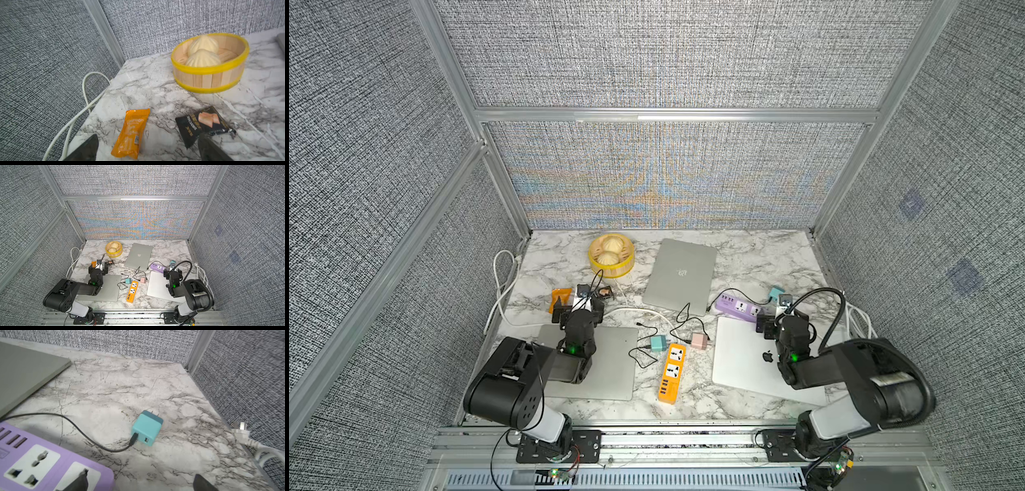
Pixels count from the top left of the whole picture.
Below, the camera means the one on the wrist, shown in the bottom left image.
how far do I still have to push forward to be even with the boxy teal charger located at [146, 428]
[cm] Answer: roughly 8.9 cm
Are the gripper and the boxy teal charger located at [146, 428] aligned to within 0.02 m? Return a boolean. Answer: true
